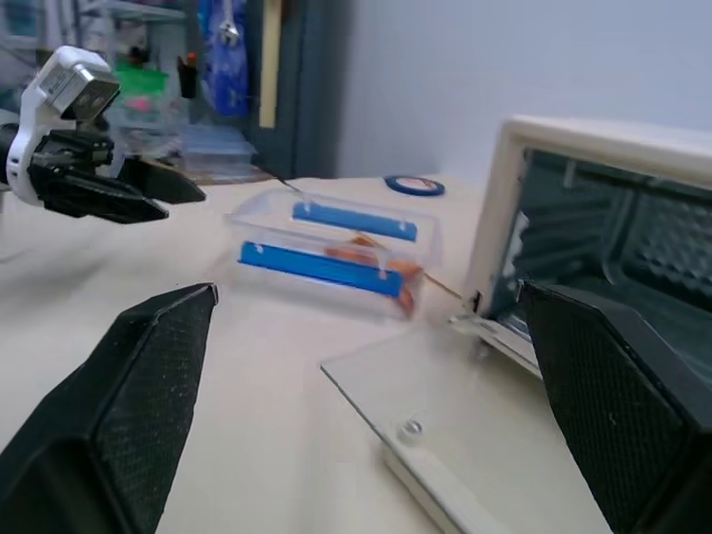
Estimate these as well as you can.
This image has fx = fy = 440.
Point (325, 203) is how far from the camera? Maybe 51.3cm.
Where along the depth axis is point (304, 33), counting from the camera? Roughly 95.1cm.
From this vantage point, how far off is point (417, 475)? Around 23.8cm.
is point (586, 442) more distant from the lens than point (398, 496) no
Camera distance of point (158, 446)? 7.0cm from the camera.
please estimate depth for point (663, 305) It's about 39.0cm away.
